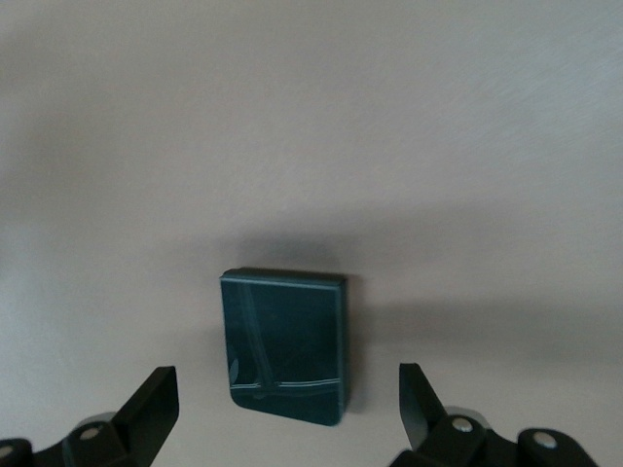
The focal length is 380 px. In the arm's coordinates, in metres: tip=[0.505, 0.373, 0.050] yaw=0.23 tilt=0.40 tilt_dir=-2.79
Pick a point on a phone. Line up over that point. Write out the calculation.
Phone: at (285, 346)
Going straight down, the gripper lands at: (318, 339)
Offset right in the image ≈ -0.019 m
Offset up in the image ≈ -0.008 m
Image right, in the arm's axes = (cos(yaw), sin(yaw)) = (cos(0.23), sin(0.23)) = (0.974, 0.228)
Image up, in the arm's axes = (-sin(yaw), cos(yaw)) = (-0.228, 0.974)
Move = offset right × image right + offset up × image up = -0.019 × (0.974, 0.228) + (-0.008) × (-0.228, 0.974) = (-0.017, -0.012) m
New position = tip + move = (0.505, 0.373) + (-0.017, -0.012) = (0.488, 0.361) m
Distance to move = √((-0.017)² + (-0.012)²) = 0.021 m
Lined up already (within 0.02 m)? 0.021 ≥ 0.02, so no
